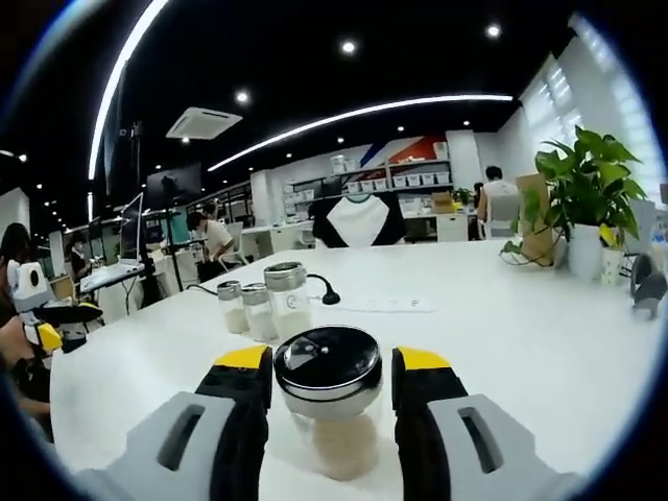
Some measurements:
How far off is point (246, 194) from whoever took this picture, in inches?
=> approx. 208.2 inches
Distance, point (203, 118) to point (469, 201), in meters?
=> approx. 3.745 meters
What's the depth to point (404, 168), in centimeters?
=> approx. 462.3 centimeters
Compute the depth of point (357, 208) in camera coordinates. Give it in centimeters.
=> approx. 114.2 centimeters
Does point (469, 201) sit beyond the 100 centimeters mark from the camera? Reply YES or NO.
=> YES
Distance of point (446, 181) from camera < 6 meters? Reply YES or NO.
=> YES
